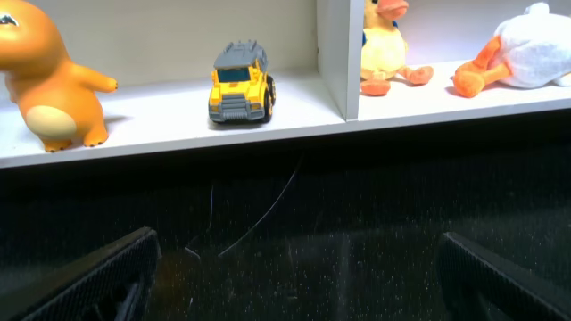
Of the pair the spot at [155, 130] and the spot at [69, 38], the one farther out is the spot at [69, 38].
The camera's distance to the spot at [451, 193] comes out to 332 millimeters.
Between the spot at [189, 305] and the spot at [211, 103], the one that lies farther from the camera is the spot at [211, 103].
The camera sees the spot at [211, 69] at a depth of 452 millimeters.
The direct distance between the spot at [211, 69] and the spot at [155, 130] works out to 180 millimeters.
The depth of the spot at [397, 270] is 256 millimeters.
Measured point to point, the spot at [211, 103] and the spot at [69, 38] are 296 millimeters apart.
